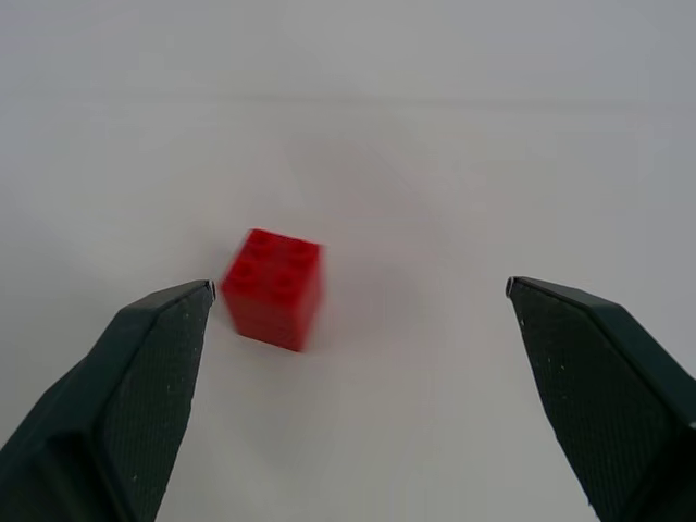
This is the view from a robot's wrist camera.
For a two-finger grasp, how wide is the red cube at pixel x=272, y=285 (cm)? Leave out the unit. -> 3.9
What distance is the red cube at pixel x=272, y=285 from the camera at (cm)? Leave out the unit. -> 15.7
